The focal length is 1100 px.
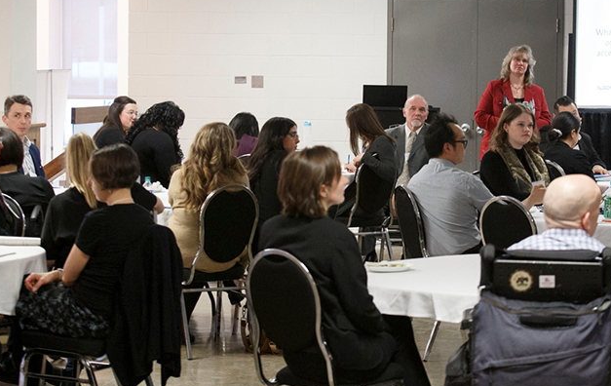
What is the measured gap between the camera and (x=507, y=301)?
2938 millimetres

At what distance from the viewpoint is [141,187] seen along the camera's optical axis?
5.49m

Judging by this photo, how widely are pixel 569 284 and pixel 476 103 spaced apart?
29.1 ft

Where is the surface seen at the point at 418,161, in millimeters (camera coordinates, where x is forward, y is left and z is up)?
(8116, -834, 234)

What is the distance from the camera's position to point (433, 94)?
11781mm

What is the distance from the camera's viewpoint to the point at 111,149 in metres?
4.12

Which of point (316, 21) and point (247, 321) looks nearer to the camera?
point (247, 321)

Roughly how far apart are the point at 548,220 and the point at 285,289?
0.84 meters

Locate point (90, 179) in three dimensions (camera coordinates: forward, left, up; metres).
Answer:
(4.71, 0.91, 0.06)

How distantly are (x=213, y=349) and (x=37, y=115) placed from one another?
5576mm

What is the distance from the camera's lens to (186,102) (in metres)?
12.5

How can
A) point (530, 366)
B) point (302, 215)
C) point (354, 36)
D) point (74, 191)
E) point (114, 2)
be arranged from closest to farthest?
1. point (530, 366)
2. point (302, 215)
3. point (74, 191)
4. point (354, 36)
5. point (114, 2)

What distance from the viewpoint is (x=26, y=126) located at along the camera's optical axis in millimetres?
6913

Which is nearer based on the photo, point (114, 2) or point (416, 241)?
point (416, 241)

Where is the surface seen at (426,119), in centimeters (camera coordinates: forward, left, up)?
(888, -97, 59)

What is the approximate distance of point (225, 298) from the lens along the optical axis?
7538 millimetres

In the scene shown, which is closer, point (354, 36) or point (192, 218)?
point (192, 218)

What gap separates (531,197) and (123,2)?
13.2 m

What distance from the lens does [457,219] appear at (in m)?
5.53

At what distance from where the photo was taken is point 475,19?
11.5 m

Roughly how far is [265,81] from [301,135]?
0.74m

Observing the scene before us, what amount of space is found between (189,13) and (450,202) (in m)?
7.47

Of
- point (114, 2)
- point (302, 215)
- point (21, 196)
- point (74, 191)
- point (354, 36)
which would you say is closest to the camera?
point (302, 215)
